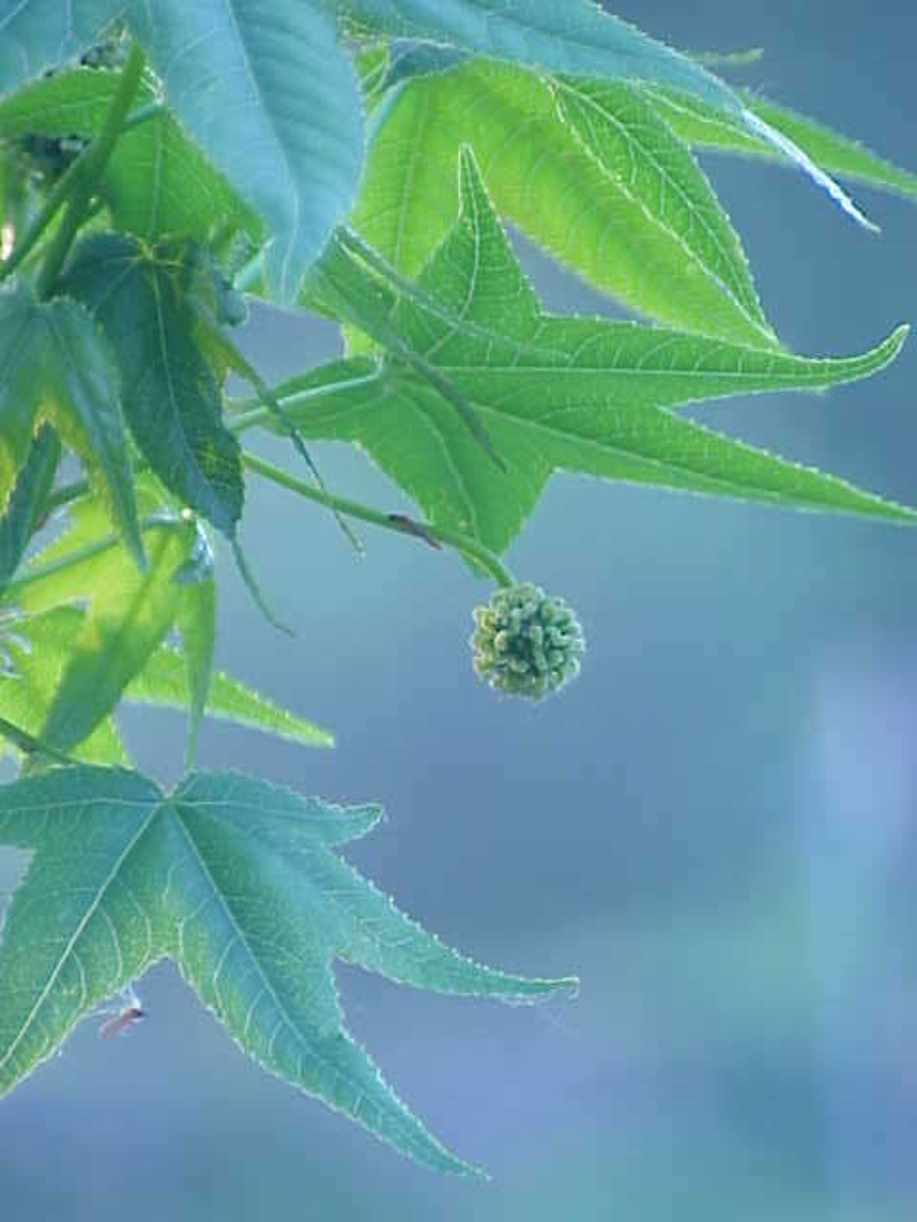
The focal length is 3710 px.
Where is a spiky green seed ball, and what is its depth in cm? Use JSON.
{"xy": [526, 642], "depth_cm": 68.7}
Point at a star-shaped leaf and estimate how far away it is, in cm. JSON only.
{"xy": [554, 396], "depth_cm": 67.8}
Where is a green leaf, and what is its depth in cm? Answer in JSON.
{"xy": [564, 189], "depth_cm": 69.4}
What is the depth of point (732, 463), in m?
0.665
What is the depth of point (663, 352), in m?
0.658
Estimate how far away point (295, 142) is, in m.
0.528
